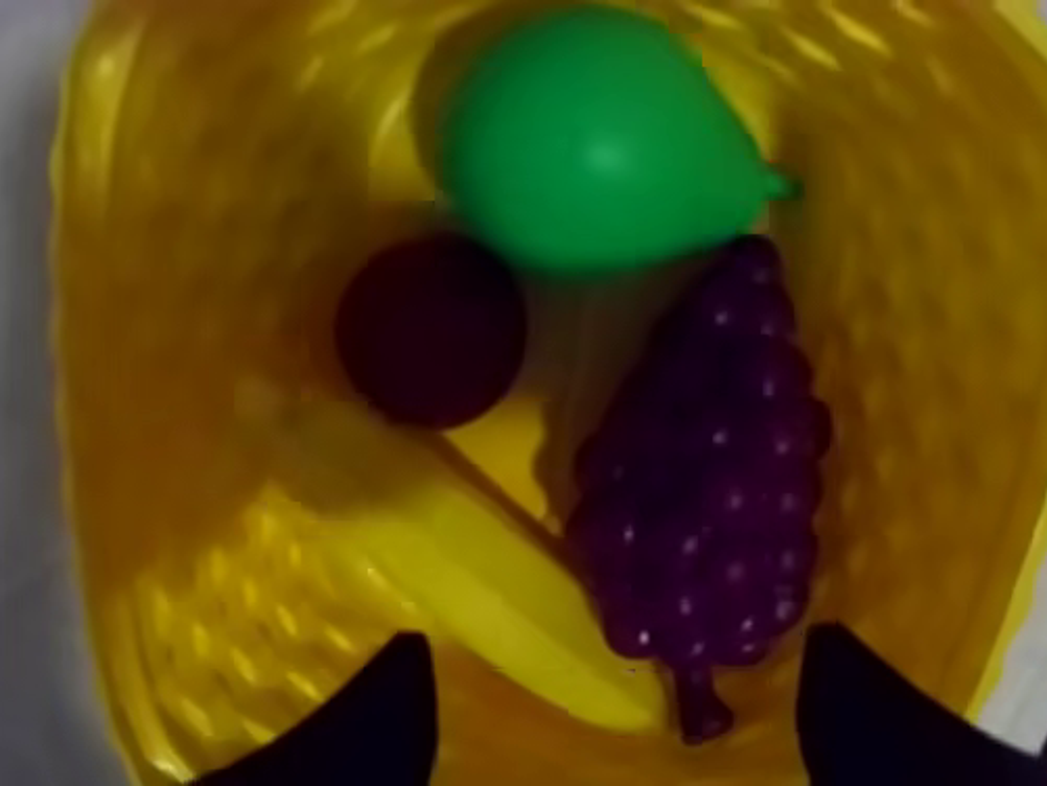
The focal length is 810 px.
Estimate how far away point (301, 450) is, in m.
0.215
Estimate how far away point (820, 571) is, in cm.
20.1
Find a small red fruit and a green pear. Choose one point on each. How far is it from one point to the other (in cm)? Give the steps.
Small red fruit: at (429, 327), depth ≈ 21.1 cm
Green pear: at (590, 139), depth ≈ 16.9 cm
Offset across the image ≈ 5.7 cm
Depth offset = 21.1 - 16.9 = 4.2 cm
Straight-line distance = √(offset across the image² + depth offset²) = √(5.7² + 4.2²) = 7.1 cm
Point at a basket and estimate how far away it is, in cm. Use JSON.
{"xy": [193, 251], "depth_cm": 16.6}
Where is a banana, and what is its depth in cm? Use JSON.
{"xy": [467, 580], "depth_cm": 21.8}
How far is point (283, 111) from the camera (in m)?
0.177
